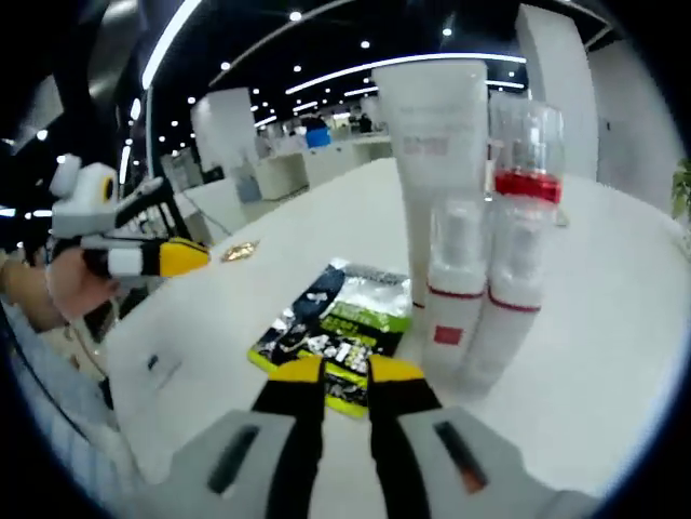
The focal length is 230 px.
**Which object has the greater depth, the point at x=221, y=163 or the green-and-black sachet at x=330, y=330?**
point at x=221, y=163

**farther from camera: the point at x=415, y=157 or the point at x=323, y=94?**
point at x=323, y=94

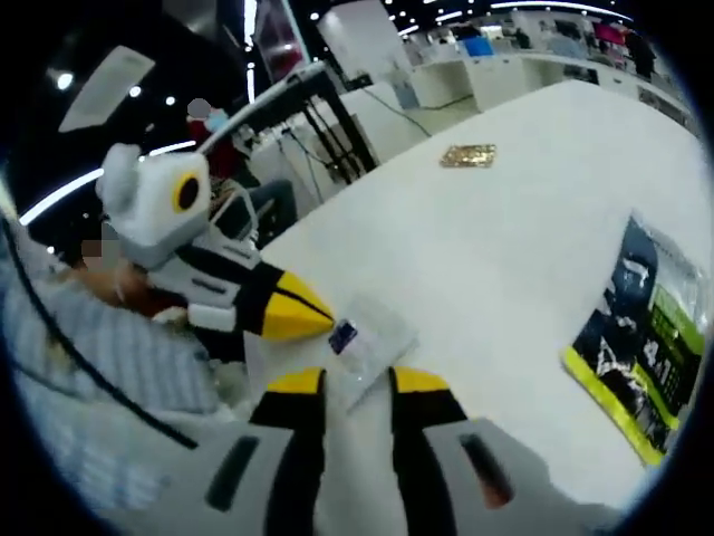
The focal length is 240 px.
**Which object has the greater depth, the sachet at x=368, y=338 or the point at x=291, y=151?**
point at x=291, y=151

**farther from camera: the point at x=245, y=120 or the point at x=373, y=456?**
point at x=245, y=120

